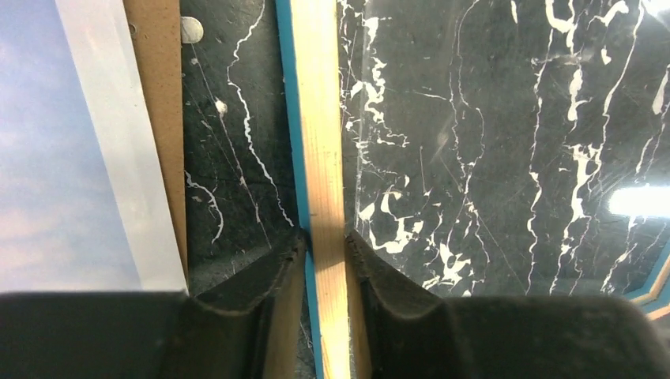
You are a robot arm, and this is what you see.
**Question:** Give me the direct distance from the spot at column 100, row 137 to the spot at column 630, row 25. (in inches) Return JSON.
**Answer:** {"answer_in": 10}

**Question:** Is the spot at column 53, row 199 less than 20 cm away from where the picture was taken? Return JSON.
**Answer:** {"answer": true}

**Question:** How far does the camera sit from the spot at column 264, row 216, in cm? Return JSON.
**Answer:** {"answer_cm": 15}

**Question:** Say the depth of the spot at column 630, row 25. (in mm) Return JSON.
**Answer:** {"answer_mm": 169}

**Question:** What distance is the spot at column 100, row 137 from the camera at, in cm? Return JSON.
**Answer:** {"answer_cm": 11}

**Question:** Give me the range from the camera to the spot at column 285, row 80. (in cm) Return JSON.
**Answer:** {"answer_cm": 12}

